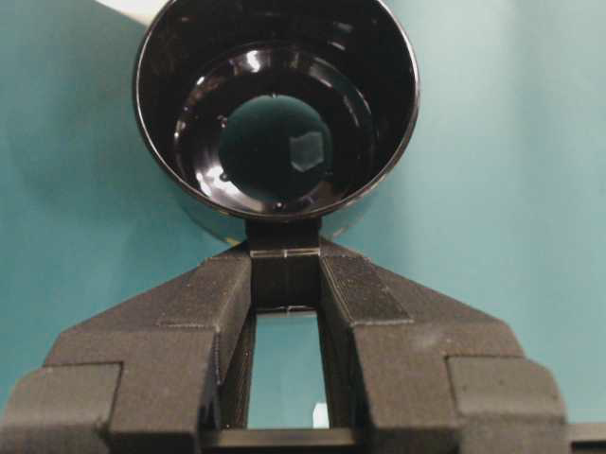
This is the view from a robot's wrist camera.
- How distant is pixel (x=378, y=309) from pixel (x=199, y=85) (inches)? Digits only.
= 3.9
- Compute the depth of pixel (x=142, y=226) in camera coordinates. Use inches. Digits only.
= 8.1
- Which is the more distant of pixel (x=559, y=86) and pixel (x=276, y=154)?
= pixel (x=559, y=86)
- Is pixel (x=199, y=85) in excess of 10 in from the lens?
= no
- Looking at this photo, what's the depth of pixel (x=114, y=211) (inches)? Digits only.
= 8.1
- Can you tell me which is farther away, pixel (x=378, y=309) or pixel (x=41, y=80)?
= pixel (x=41, y=80)
